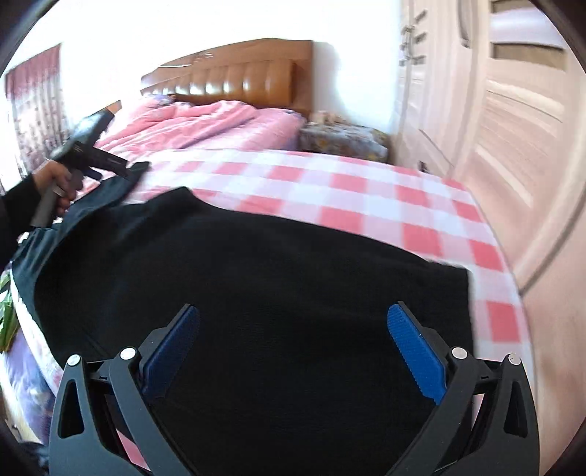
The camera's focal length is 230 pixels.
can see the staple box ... No
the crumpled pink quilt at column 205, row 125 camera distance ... 100.3 centimetres
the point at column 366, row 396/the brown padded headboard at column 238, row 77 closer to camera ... The point at column 366, row 396
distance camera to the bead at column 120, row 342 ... Not in this picture
